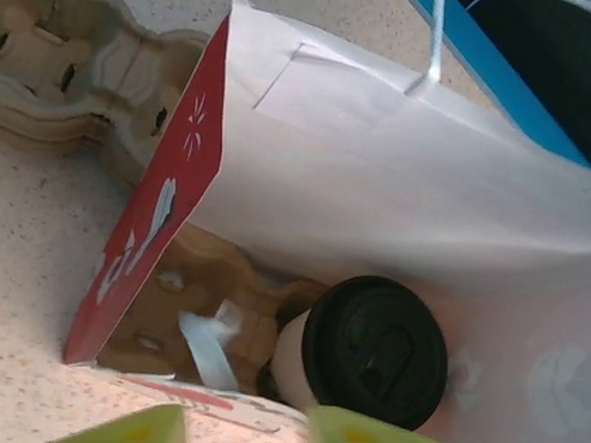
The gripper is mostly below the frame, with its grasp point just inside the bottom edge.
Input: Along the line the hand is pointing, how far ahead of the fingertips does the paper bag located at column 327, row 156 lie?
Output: Roughly 141 mm
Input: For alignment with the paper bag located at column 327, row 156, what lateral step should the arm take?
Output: 32 mm right
